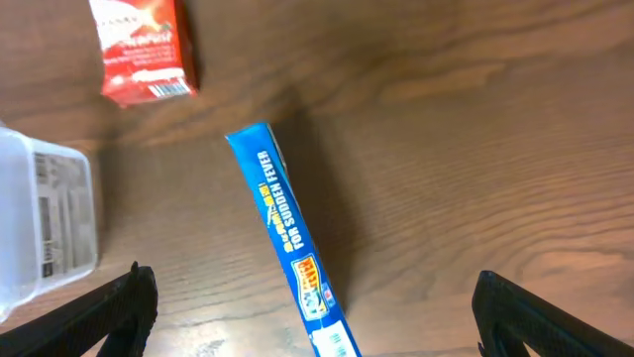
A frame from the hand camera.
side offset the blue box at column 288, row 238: 1.5 cm to the left.
